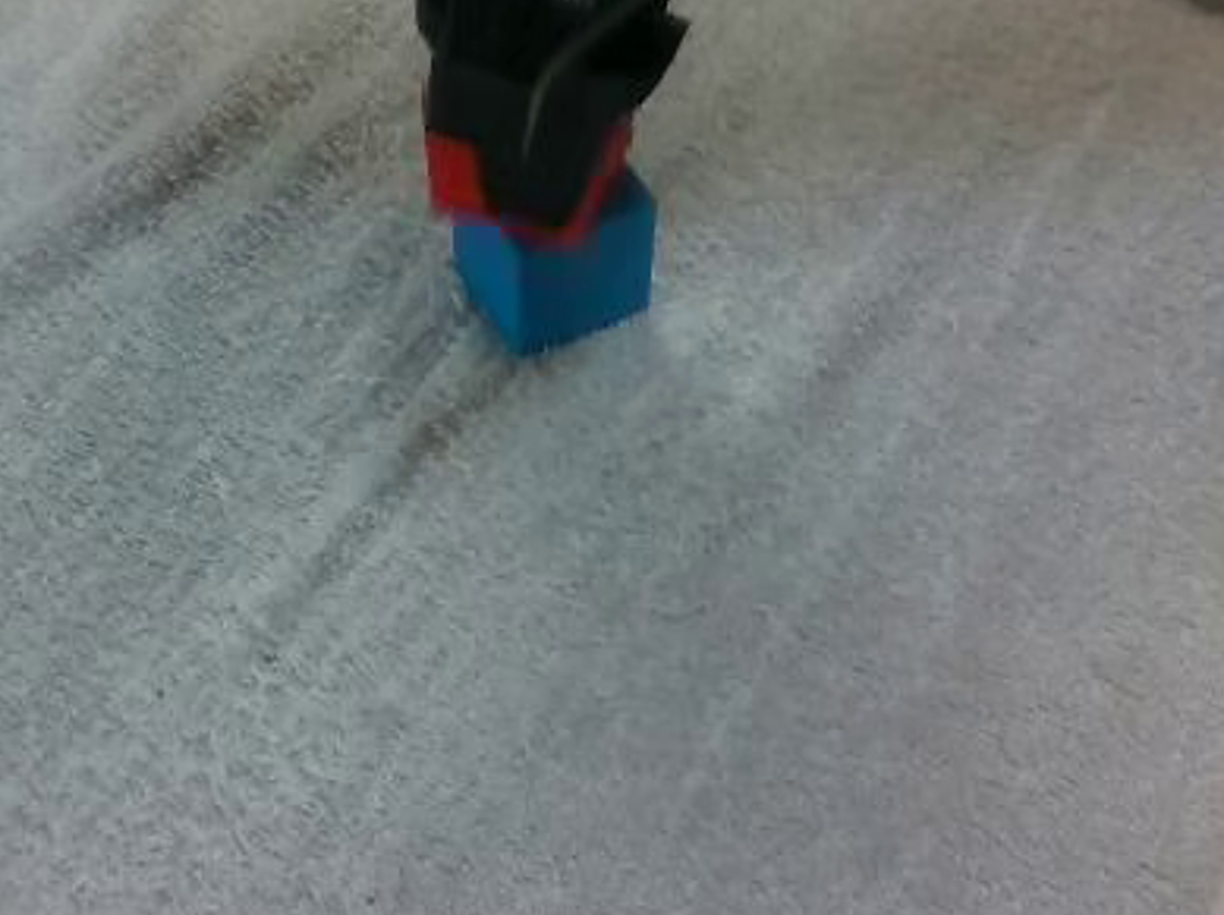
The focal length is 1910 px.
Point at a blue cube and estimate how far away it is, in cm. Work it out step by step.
Pixel: (545, 297)
Endpoints: (468, 293), (653, 242)
Apparent span = √((653 - 468)² + (293 - 242)²) = 192 px
Actual span ≈ 4.6 cm
Depth = focal length × actual span / apparent span = 1910 × 4.6 / 192 = 45.8 cm
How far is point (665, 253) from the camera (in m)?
0.477
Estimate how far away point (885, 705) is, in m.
0.398
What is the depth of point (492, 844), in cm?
37.3
